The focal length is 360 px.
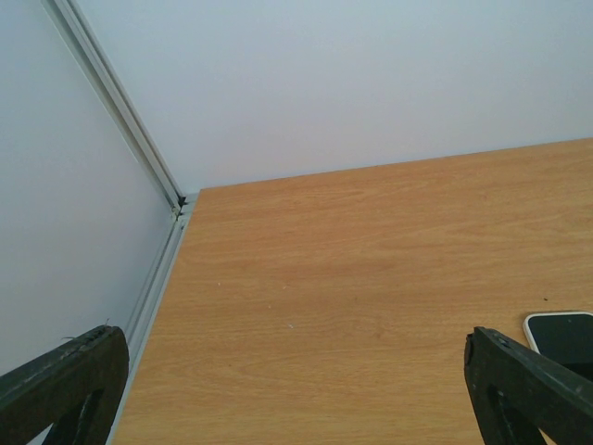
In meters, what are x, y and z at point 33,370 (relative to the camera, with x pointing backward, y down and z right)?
(-0.069, 0.029, -0.050)

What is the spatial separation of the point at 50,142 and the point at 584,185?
0.73 meters

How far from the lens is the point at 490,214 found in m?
0.52

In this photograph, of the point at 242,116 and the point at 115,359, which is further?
the point at 242,116

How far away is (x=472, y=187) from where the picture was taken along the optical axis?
567 millimetres

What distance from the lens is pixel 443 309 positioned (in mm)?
436

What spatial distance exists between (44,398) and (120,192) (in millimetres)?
575

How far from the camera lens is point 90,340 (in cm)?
8.2

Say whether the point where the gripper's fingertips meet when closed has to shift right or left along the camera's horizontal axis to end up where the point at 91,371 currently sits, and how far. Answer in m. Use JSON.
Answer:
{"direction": "left", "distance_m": 0.045}

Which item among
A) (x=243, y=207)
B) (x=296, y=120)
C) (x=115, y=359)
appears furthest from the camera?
(x=243, y=207)

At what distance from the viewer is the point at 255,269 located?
54.3 cm

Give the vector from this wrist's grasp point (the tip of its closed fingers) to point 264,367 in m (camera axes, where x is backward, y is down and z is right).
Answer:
(-0.336, 0.142, -0.035)

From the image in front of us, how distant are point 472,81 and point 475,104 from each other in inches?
1.68

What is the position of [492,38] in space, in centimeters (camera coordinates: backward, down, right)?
(-49.1, -24.8, 27.2)

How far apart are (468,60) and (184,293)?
53.3 cm

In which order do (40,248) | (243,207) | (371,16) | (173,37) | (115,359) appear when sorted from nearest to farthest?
(115,359)
(40,248)
(371,16)
(173,37)
(243,207)

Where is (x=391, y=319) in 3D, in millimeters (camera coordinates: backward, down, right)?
(-441, 121, 119)

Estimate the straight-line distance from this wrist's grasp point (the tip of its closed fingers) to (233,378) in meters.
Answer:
0.38

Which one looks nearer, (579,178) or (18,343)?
(18,343)

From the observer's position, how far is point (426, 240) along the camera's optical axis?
0.51m

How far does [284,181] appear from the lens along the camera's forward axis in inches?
26.75

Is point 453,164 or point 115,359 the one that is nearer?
point 115,359

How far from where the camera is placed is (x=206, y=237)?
615 millimetres

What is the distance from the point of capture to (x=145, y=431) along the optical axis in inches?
16.01

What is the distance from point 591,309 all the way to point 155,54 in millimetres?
650

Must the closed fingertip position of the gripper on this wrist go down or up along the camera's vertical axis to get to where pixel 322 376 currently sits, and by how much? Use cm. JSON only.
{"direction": "down", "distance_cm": 14.4}

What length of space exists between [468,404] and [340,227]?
288 mm
